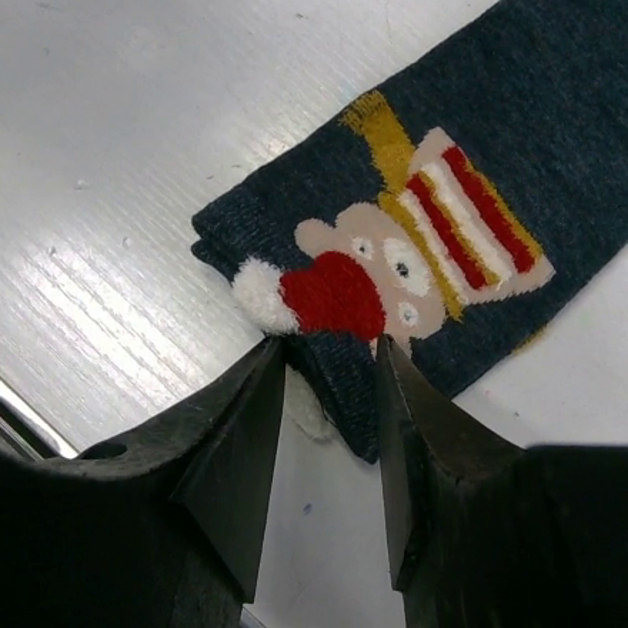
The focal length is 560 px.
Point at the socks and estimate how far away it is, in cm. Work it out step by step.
Position in the image: (594, 114)
Edges: (447, 38), (607, 262)
Size in the image = sqrt((607 - 447)^2 + (262 - 38)^2) = 275 px
True size ≈ 8.0 cm
Depth = focal length * true size / size in the image = 560 * 8.0 / 275 = 16.3 cm
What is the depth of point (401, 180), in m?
0.159
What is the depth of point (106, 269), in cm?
16.0
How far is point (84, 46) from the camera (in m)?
0.167
